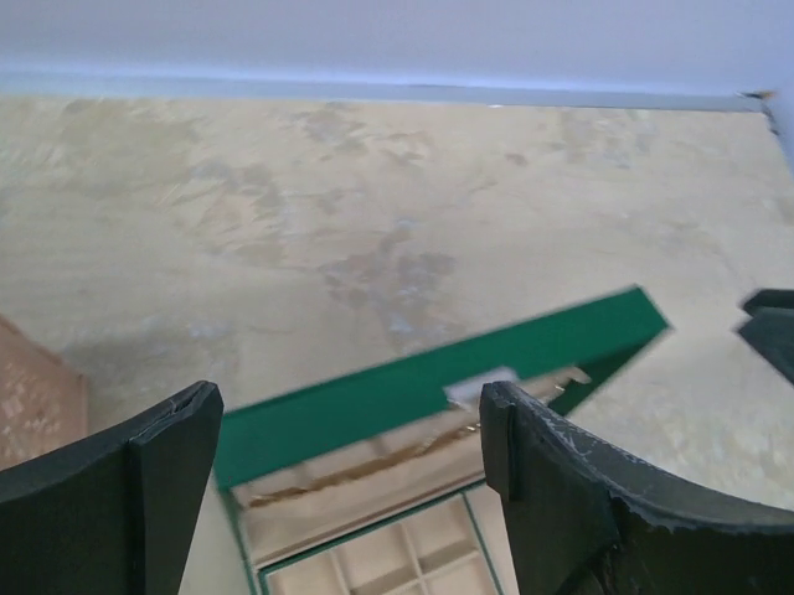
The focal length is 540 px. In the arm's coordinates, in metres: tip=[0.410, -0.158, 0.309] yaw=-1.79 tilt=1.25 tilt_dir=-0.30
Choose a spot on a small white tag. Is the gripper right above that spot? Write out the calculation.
Small white tag: pixel (463, 391)
Where the gripper would land: (321, 433)
Gap right in the picture ~ 0.059 m
Gap up in the picture ~ 0.020 m
Picture right, in the arm's axes = (cos(yaw), sin(yaw)) = (cos(-1.79), sin(-1.79)) = (-0.217, -0.976)
Picture up, in the arm's axes = (-sin(yaw), cos(yaw)) = (0.976, -0.217)
Move = gap right * picture right + gap up * picture up = 0.059 * (-0.217, -0.976) + 0.020 * (0.976, -0.217) = (0.007, -0.062) m
New position = tip + move = (0.410, -0.158) + (0.007, -0.062) = (0.417, -0.220) m
Distance to move = sqrt(0.007**2 + (-0.062)**2) = 0.062 m
Lined up (within 0.02 m)? 0.062 >= 0.02, so no
